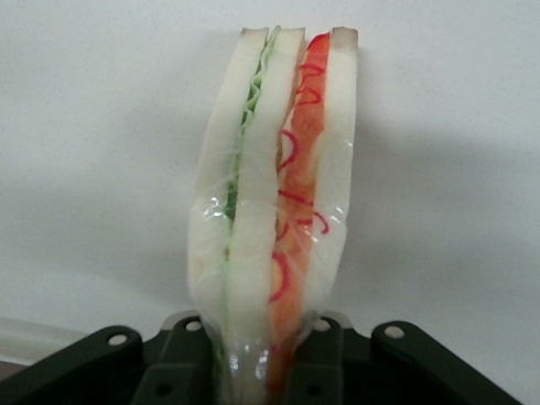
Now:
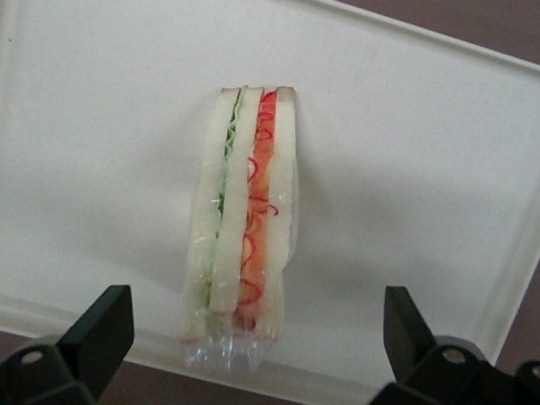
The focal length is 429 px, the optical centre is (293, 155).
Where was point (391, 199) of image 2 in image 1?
[465, 168]
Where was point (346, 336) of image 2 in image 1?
hidden
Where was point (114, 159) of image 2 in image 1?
[98, 137]
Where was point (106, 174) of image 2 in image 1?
[91, 158]
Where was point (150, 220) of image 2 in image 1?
[152, 213]
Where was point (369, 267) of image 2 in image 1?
[438, 257]
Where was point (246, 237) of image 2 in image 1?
[279, 237]
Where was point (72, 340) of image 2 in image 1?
on the gripper
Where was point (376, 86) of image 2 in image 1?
[441, 14]
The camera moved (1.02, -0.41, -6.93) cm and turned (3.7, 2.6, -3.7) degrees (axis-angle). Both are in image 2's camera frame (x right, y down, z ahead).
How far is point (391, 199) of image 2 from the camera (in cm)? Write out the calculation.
Same point in image 1: (465, 168)
Lens distortion: small
Without the rotation = (465, 168) rotated by (-3.7, -2.6, 3.7) degrees = (442, 206)
Disparity in x = 442 - 391 = 51 px
Pixels from centre = 442 - 293 = 149 px
Depth = (focal length * move right - pixels from centre * move ahead) / disparity = (429 * 1.02 - 149 * (-6.93)) / 51 = (437.58 - (-1032.57)) / 51 = 1470.15 / 51 = 28.8 cm
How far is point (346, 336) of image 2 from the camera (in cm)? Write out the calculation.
Same point in image 1: hidden, so can't triangulate
Depth by eye ≈ 30.5 cm
